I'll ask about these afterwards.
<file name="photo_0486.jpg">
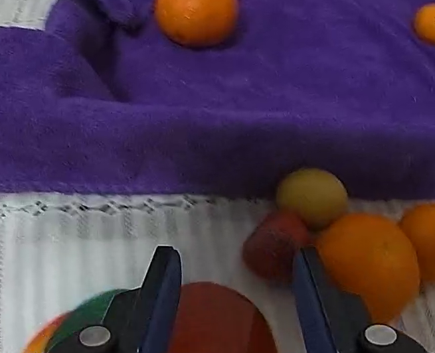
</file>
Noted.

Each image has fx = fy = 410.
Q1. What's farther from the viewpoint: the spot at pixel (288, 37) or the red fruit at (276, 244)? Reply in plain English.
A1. The spot at pixel (288, 37) is further.

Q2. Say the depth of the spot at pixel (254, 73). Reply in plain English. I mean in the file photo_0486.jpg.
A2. I'd estimate 195 millimetres.

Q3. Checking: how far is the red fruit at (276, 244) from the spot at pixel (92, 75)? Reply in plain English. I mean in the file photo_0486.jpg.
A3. They're about 86 millimetres apart.

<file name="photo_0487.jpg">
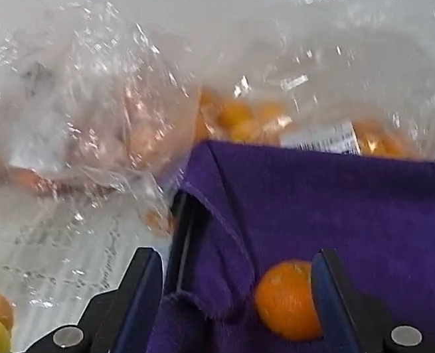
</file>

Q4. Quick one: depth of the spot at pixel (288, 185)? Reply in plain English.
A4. 268 millimetres from the camera.

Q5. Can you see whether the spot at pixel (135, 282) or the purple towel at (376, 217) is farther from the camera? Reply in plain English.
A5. The purple towel at (376, 217) is deeper.

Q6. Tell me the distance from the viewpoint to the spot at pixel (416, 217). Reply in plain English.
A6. The depth is 264 millimetres.

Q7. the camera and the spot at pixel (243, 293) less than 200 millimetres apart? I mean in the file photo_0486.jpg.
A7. Yes.

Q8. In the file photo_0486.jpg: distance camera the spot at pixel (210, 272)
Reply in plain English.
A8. That's 137 millimetres.

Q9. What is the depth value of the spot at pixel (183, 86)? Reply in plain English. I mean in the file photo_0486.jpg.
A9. Its depth is about 181 millimetres.

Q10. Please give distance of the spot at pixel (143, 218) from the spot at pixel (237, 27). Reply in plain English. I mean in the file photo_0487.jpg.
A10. The distance is about 177 millimetres.

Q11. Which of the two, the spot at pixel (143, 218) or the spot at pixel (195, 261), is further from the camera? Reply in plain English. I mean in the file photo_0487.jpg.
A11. The spot at pixel (143, 218) is the farther one.

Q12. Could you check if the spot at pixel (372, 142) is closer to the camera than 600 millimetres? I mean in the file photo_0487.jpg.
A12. Yes.

